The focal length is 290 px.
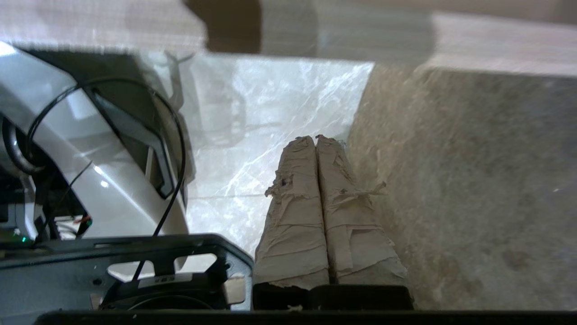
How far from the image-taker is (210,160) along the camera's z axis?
2.551ft

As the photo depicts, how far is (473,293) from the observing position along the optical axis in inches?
16.74

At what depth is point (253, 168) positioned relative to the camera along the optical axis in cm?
84.8

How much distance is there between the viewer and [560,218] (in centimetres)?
31.1

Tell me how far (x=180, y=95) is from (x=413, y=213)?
53.1 centimetres

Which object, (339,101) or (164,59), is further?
(339,101)

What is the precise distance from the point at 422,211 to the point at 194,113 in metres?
0.515

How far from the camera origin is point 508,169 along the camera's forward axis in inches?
14.35

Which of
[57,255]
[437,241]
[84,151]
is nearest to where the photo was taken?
[57,255]

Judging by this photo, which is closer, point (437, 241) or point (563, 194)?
point (563, 194)

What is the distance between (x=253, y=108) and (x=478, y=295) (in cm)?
54.5

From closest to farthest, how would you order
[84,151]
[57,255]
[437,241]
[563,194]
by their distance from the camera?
1. [57,255]
2. [563,194]
3. [84,151]
4. [437,241]

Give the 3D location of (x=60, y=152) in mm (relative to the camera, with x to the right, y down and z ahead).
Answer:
(-301, -14, 379)

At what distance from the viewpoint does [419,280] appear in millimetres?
547

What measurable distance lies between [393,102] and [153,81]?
489 mm

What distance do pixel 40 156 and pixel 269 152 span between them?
493 mm

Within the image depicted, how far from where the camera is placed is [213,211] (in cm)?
96.1

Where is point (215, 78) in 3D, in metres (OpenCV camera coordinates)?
(-0.155, -0.176, 0.604)

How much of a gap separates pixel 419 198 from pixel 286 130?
1.181ft

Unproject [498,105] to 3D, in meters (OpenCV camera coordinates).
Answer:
(0.268, -0.074, 0.373)

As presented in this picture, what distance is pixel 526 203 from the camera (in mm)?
344

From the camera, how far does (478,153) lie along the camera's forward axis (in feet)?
1.335

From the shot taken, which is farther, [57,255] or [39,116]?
[39,116]
